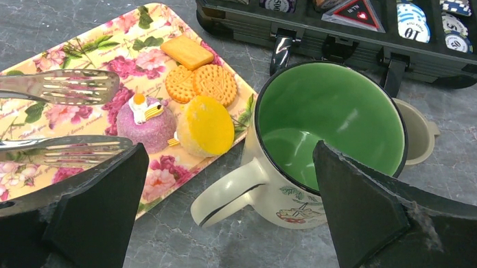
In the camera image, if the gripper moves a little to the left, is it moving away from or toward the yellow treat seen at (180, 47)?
Toward

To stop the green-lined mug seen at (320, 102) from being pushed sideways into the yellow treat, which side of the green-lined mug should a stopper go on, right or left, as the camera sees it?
Left

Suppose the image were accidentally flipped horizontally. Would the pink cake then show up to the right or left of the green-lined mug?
Right

